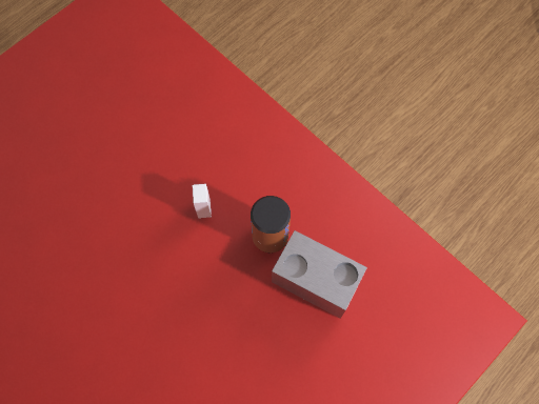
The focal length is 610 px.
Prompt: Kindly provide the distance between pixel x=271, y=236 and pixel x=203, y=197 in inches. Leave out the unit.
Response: 6

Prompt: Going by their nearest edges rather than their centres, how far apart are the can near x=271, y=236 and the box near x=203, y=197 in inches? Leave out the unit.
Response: 3

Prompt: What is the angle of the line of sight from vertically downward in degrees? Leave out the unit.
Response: 21

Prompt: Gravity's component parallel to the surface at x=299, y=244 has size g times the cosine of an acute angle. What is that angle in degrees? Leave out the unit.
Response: 90

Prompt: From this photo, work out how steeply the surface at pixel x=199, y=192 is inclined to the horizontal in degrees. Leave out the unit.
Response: 0

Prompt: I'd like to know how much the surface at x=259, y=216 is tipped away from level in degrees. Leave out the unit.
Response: 1

